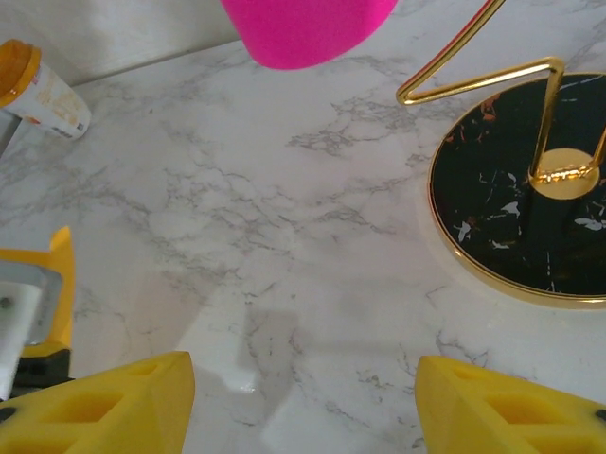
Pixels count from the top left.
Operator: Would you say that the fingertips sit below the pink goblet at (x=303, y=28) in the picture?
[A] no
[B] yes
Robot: B
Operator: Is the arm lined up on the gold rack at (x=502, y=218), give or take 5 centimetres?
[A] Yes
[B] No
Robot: B
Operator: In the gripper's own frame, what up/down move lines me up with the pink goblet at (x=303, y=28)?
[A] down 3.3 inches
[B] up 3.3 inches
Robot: B
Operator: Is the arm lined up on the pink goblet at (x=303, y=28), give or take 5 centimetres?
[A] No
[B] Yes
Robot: A
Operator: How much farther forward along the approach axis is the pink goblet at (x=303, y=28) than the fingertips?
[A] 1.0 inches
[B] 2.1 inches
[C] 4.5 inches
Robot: C
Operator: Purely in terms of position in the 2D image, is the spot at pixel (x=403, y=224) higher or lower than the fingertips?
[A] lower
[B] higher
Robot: B
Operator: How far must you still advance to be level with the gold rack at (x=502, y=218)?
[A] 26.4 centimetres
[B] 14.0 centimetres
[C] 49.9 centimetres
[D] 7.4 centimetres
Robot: B
